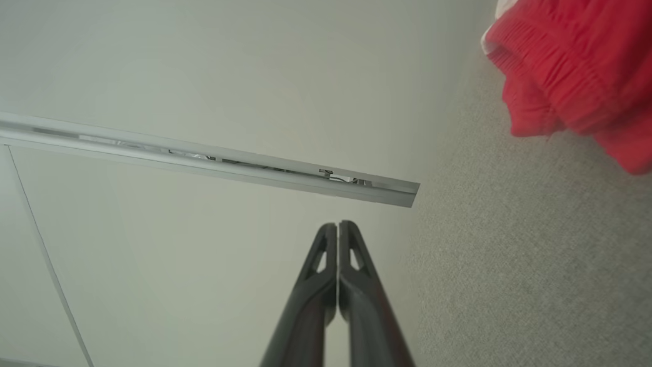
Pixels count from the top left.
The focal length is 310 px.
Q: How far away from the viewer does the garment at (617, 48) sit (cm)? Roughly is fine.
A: 11 cm from the camera.
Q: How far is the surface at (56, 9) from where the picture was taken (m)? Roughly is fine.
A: It's 0.60 m away.
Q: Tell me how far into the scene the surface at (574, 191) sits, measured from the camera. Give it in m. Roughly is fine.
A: I'd say 0.17 m.
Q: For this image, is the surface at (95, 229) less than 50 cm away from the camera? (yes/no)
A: No
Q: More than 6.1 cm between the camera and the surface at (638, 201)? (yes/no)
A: Yes
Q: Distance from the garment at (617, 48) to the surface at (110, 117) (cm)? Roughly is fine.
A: 84 cm or so.
